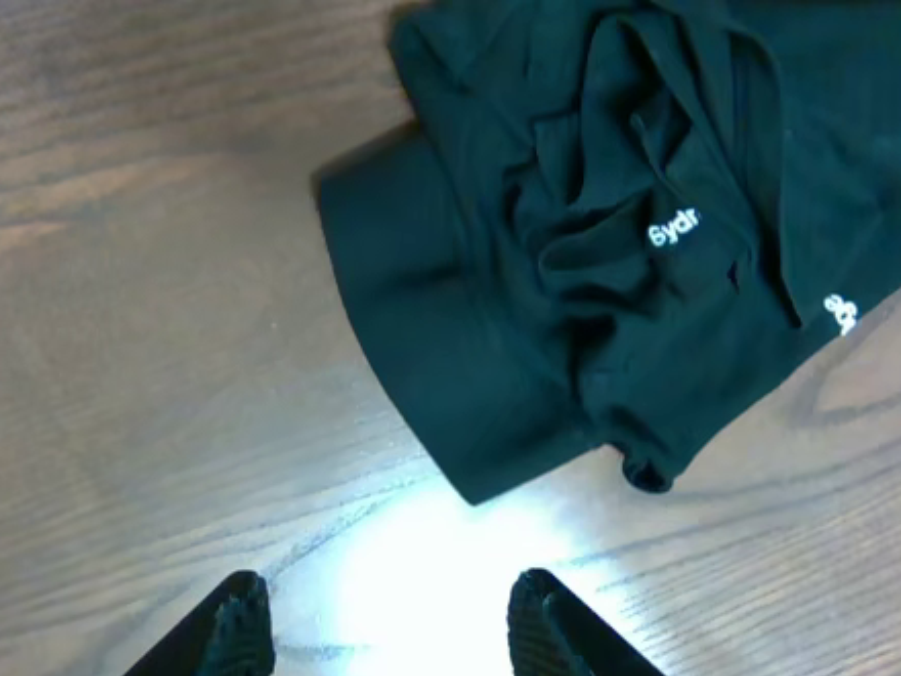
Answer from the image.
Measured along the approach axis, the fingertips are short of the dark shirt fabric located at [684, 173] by 23.2 cm.
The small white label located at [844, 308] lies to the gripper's right.
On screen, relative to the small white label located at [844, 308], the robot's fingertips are lower.
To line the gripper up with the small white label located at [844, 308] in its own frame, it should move 22.4 cm to the right and 4.5 cm down.
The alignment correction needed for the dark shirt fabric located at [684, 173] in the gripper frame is 13.0 cm to the right and 2.1 cm up.
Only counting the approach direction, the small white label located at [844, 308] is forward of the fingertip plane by 23.7 cm.
